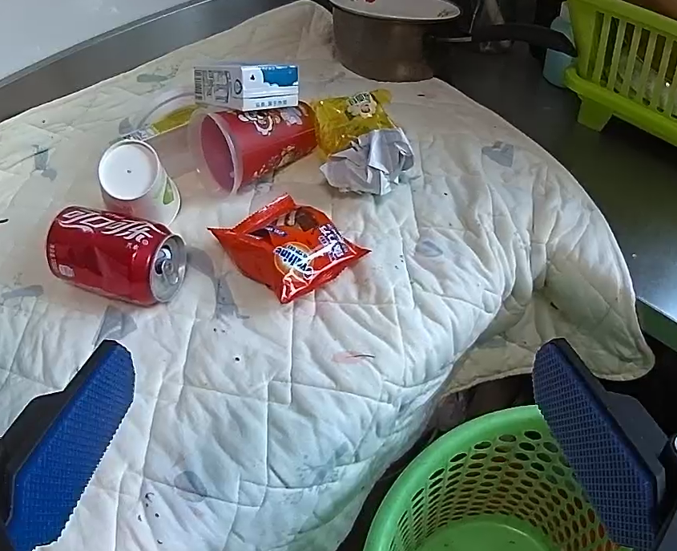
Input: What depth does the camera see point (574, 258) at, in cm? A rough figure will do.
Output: Along the camera's viewing axis, point (574, 258) is 40 centimeters out.
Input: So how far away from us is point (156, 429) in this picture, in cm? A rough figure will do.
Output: The estimated depth of point (156, 429) from the camera is 31 centimeters.
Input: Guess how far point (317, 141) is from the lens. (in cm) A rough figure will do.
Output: The estimated depth of point (317, 141) from the camera is 49 centimeters.
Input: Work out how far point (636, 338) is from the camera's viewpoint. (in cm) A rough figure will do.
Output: From the lens, point (636, 338) is about 39 centimeters away.
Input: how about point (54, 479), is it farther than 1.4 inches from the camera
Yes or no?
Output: yes
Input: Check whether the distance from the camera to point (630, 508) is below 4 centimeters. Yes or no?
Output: no
